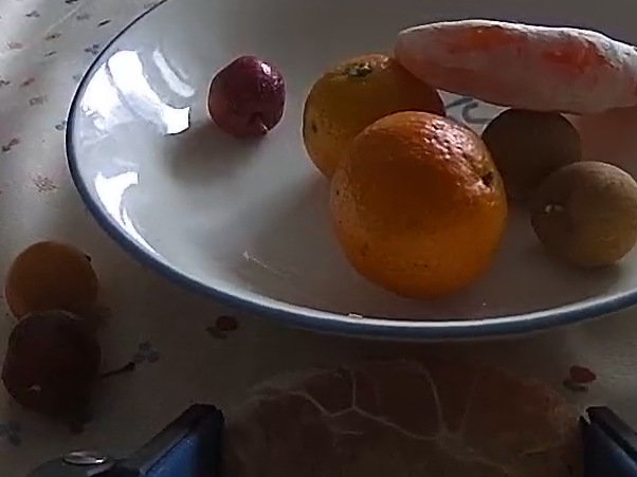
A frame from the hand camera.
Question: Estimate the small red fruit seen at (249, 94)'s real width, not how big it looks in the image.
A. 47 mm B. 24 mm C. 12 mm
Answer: B

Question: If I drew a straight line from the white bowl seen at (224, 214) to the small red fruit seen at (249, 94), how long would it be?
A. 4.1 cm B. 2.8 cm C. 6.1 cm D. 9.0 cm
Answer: A

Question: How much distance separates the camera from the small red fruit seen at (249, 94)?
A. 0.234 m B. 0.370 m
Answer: A

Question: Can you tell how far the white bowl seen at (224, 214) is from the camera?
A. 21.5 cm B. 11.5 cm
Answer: A

